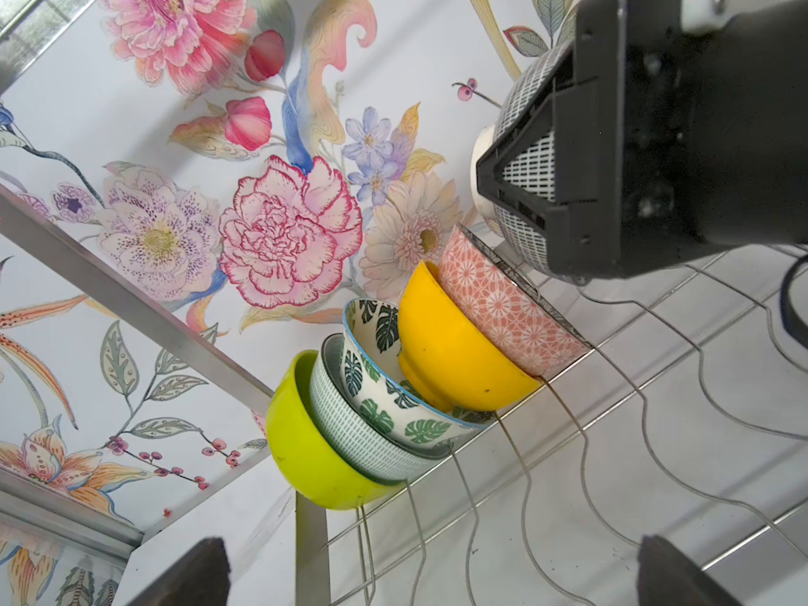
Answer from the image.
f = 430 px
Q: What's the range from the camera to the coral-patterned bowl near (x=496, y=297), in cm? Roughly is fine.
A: 23cm.
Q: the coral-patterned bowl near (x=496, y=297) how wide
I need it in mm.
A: 36mm.
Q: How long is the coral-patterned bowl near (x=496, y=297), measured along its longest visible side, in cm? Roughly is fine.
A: 10cm.
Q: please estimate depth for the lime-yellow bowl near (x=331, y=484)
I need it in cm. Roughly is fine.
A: 26cm.
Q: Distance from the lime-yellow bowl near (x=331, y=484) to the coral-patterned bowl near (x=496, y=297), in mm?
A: 143mm.
